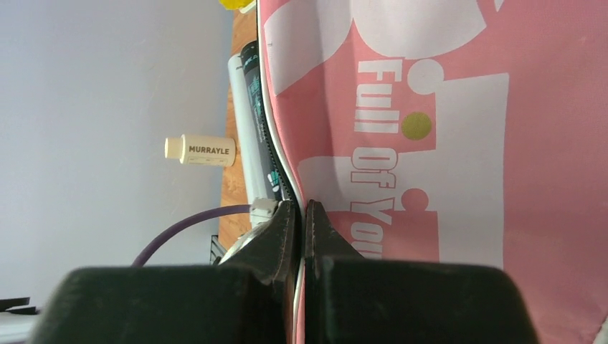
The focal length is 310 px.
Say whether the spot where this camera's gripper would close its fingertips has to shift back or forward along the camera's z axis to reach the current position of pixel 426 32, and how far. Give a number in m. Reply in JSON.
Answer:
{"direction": "back", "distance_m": 0.021}

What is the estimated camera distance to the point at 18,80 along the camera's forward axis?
664mm

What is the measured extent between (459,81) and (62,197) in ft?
2.85

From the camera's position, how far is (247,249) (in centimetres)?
8.7

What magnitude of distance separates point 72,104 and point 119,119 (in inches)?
3.93

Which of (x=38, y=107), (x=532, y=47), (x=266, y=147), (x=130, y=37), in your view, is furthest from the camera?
(x=130, y=37)

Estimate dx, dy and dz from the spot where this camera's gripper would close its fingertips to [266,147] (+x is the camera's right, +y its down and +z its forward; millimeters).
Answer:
(-43, -50, 284)

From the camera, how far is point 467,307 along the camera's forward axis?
31 millimetres

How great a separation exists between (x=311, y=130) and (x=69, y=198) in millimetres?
821

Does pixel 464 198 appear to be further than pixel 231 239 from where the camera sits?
No

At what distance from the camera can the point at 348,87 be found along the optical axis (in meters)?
0.13

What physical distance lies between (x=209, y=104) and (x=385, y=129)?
0.80 metres

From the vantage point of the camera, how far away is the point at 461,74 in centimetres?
12.9

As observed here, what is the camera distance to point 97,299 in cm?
3.2

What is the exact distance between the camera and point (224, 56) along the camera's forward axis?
865mm

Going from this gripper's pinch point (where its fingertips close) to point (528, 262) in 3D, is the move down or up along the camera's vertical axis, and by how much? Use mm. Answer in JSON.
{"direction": "down", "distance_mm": 24}

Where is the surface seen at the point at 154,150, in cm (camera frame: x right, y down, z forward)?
(-38.4, -5.1, 80.3)

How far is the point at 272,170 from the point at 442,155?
293mm

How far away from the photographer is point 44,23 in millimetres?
677

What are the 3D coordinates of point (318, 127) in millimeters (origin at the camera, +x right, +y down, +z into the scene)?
(8, -18, 130)

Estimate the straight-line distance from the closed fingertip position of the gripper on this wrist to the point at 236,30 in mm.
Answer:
766

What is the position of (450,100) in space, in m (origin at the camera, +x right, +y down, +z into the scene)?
(0.064, -0.030, 0.131)

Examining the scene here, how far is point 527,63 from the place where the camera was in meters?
0.12

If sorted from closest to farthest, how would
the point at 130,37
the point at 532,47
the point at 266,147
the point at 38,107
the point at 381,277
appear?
the point at 381,277 < the point at 532,47 < the point at 266,147 < the point at 38,107 < the point at 130,37

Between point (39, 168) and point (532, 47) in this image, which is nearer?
point (532, 47)

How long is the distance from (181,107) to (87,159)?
25.5cm

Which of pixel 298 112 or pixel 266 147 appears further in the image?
pixel 266 147
